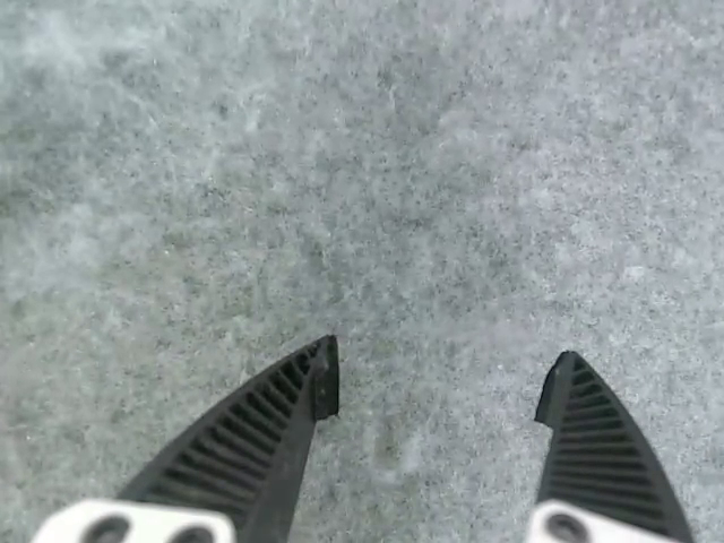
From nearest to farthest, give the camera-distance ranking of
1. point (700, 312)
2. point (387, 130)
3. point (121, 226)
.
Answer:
point (121, 226) → point (387, 130) → point (700, 312)

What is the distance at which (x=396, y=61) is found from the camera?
181 millimetres

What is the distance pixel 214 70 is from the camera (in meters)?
0.166

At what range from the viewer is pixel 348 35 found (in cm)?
17.8

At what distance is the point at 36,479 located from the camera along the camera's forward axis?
0.141m

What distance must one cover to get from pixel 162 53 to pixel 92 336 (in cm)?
9.0

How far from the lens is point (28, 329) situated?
0.145m

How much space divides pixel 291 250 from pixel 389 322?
40mm

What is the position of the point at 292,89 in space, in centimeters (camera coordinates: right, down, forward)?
(-2.7, -6.1, 17.1)

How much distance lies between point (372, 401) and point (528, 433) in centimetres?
5.6

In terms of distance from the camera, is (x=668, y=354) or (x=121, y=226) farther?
(x=668, y=354)

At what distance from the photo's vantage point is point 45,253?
0.486 feet

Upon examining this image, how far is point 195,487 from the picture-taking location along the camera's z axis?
0.081 meters

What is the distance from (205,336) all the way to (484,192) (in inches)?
4.19

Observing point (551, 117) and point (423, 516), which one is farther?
point (551, 117)

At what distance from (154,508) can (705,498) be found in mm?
198

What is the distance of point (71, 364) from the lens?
0.147 metres

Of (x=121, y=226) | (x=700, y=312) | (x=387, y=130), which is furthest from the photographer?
(x=700, y=312)

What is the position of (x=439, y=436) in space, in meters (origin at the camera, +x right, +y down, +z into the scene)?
(0.021, 0.054, 0.168)

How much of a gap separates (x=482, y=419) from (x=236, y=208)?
0.349ft

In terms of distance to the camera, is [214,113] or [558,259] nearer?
[214,113]

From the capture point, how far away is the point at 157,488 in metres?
0.078

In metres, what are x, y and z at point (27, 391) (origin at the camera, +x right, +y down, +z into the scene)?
(-0.097, 0.034, 0.143)
